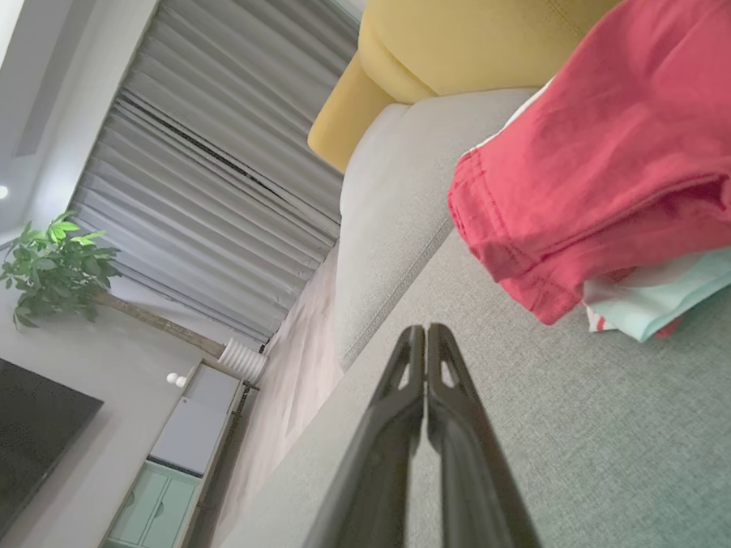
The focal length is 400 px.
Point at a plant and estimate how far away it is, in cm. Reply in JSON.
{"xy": [59, 267], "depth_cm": 268.2}
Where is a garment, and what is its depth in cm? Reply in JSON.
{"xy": [715, 130], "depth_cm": 13.9}
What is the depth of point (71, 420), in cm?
222.2
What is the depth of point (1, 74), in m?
2.264
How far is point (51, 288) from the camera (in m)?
2.660
